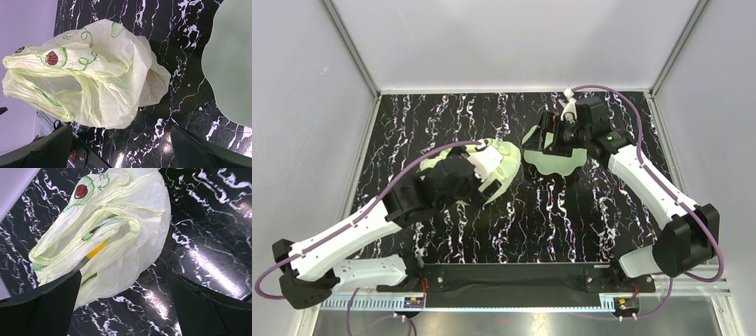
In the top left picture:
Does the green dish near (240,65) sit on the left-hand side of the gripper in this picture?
no
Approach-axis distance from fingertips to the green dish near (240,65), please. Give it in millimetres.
~127mm
